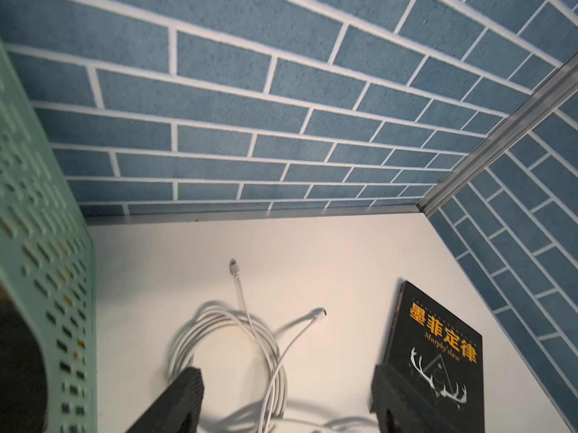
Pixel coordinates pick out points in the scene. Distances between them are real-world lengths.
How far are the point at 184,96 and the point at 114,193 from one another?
0.148 meters

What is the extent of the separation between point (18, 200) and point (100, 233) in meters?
0.173

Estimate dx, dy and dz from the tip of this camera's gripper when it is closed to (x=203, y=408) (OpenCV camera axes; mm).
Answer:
(-83, 120, 135)

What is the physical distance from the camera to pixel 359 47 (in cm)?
25.9

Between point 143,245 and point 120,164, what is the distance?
94 mm

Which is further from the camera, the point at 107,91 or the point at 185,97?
the point at 185,97

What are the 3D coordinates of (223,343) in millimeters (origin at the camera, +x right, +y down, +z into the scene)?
(-74, 134, 266)

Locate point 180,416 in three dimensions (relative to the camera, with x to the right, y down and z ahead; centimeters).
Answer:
(-3.3, 5.6, 7.0)

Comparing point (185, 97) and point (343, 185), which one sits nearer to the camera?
point (185, 97)

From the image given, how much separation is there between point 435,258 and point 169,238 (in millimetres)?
486

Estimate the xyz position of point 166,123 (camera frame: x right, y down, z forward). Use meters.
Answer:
(-0.123, -0.087, 0.248)

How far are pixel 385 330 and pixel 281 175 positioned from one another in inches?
10.41

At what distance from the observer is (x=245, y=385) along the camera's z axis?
250 mm

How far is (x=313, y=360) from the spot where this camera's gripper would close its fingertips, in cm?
22.7

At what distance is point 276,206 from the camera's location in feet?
1.401

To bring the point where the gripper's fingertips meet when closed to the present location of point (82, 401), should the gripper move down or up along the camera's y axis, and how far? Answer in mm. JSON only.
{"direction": "down", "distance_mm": 77}

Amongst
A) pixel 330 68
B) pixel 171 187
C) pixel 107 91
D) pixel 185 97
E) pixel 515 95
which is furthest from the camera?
pixel 515 95

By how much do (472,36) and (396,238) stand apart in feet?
0.990

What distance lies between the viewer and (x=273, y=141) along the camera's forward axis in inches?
12.58

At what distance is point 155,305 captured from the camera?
26.5cm

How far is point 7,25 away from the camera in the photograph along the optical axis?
0.161 metres

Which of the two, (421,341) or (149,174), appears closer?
(149,174)

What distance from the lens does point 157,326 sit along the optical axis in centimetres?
25.4

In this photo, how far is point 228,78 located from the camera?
237 millimetres

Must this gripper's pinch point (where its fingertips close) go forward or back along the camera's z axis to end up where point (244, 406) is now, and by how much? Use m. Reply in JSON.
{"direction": "forward", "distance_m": 0.147}

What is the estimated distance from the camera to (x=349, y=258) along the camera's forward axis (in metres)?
0.404

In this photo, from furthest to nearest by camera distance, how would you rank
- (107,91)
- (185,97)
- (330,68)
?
(330,68) → (185,97) → (107,91)
